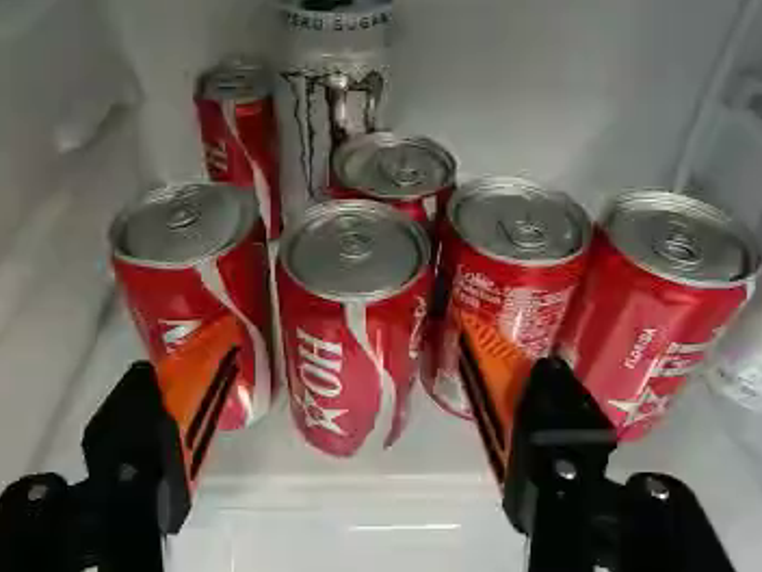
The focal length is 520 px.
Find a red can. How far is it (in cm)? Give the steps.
Location: (672, 274)
Edges: (590, 266), (706, 350)
Apparent size = sqrt((706 - 590)^2 + (350 - 266)^2) = 143 px
Actual size: about 5.1 cm
Depth = focal length * actual size / apparent size = 520 * 5.1 / 143 = 18.5 cm
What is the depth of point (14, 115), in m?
0.210
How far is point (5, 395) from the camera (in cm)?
20.2
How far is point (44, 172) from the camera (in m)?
0.230
